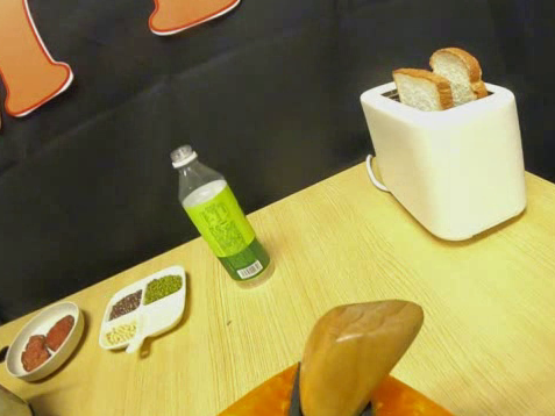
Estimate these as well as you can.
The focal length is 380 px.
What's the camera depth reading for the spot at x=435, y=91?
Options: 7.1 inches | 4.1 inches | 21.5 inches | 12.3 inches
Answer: 12.3 inches
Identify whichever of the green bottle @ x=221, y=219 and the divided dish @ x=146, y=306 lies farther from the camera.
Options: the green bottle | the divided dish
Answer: the divided dish
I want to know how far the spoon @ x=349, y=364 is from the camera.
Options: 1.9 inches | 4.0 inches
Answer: 4.0 inches
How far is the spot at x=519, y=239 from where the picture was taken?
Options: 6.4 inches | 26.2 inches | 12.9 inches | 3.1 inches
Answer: 12.9 inches
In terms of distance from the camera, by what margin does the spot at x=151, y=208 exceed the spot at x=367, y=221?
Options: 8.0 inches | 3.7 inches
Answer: 8.0 inches
